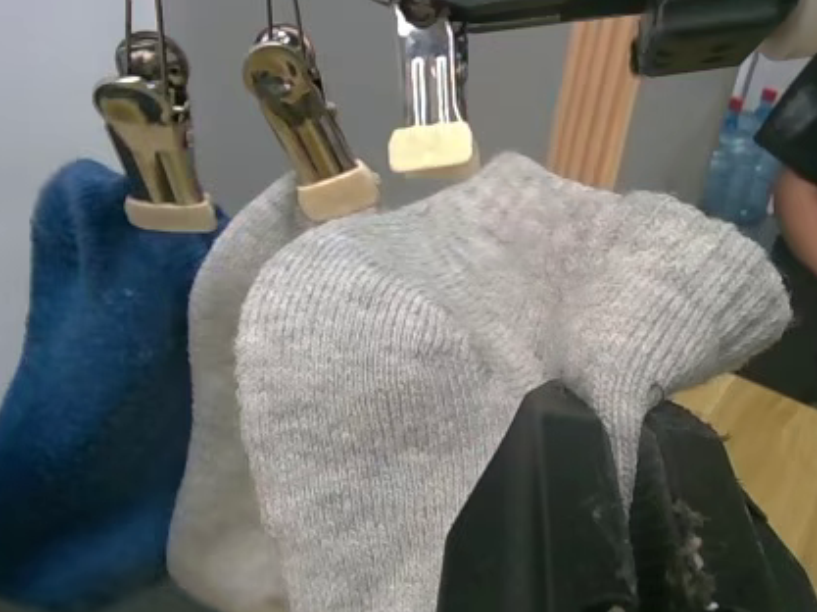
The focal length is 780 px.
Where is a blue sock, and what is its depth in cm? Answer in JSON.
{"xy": [85, 454], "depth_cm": 22.3}
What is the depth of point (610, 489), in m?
0.071
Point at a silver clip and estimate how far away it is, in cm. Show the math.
Position in the image: (142, 102)
Edge pixels: (104, 117), (189, 102)
Size in the image = √((189 − 104)² + (117 − 102)²) = 86 px
Physical size ≈ 1.9 cm
Distance = focal length × physical size / size in the image = 780 × 1.9 / 86 = 17.2 cm
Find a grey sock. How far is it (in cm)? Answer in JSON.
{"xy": [398, 332], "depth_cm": 10.0}
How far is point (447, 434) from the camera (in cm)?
10.1
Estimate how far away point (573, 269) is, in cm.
11.0
